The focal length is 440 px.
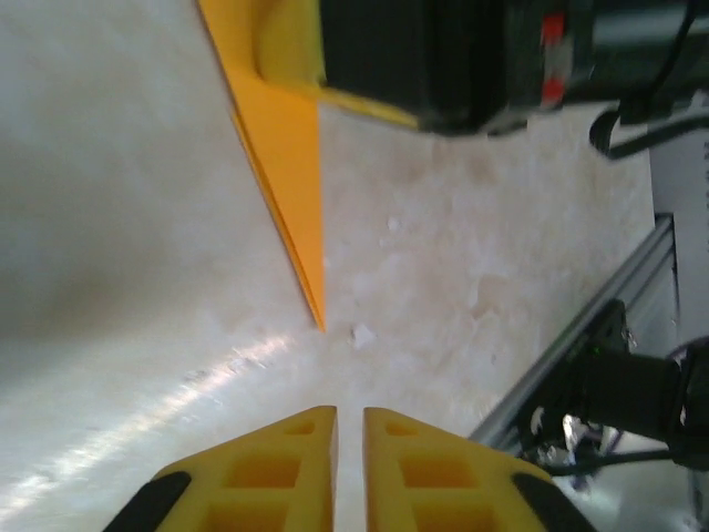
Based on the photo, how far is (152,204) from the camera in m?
0.144

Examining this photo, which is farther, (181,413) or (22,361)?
(181,413)

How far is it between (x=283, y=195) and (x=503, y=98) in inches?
3.68

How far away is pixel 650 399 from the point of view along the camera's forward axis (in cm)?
30.9

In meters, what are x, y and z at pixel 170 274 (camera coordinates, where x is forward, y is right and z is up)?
(0.148, -0.060, -0.002)

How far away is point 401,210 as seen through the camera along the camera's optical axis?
222 millimetres

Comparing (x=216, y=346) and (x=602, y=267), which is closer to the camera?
(x=216, y=346)

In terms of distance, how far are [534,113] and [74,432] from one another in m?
0.161

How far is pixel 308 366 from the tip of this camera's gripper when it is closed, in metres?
0.096

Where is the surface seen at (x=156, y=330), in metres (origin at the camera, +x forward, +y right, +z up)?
(0.146, -0.064, -0.021)

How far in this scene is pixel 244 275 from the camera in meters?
0.166

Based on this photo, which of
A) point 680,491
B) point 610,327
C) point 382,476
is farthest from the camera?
point 680,491

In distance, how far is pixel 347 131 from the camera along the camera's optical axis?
197mm

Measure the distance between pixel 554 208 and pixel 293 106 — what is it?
241 millimetres

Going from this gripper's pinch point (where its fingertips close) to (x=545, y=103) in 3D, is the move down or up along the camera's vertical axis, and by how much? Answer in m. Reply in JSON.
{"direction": "up", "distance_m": 0.076}

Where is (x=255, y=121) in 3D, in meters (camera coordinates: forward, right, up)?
(0.165, -0.035, 0.056)

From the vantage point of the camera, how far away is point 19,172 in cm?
12.0

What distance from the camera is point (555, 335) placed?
34.3 cm

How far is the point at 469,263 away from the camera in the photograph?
262 mm

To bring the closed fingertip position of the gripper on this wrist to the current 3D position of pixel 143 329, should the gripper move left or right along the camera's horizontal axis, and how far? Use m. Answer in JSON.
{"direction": "left", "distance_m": 0.068}

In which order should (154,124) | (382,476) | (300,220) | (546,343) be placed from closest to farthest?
(382,476) → (154,124) → (300,220) → (546,343)

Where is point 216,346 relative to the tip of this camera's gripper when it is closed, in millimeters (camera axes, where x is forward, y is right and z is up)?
(66, -49, 6)

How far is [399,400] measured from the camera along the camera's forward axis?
0.226 m

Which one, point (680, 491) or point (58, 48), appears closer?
point (58, 48)

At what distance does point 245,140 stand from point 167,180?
0.111ft

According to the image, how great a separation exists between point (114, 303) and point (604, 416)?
351 millimetres

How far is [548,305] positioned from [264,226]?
0.252m
